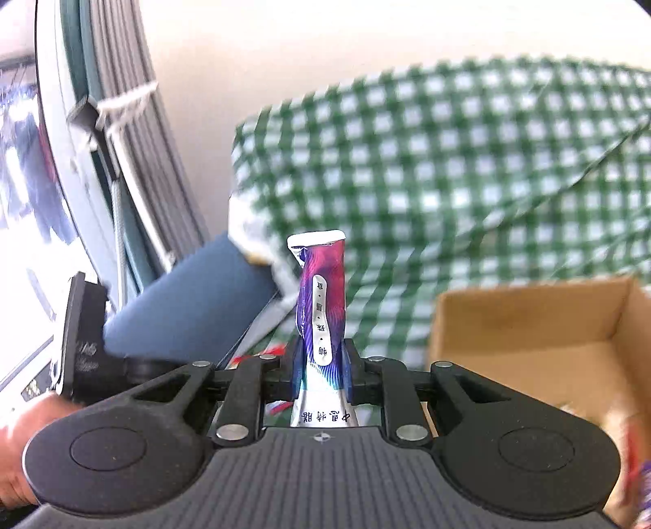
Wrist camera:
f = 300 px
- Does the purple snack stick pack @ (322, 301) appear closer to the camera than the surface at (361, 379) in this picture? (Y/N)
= N.
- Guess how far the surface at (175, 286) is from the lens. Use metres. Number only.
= 0.487
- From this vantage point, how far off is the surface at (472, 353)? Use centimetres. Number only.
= 36.4
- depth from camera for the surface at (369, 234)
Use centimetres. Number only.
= 59.9
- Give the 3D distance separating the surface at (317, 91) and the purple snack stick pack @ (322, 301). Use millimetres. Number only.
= 626
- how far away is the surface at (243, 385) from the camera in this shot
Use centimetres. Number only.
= 7.8
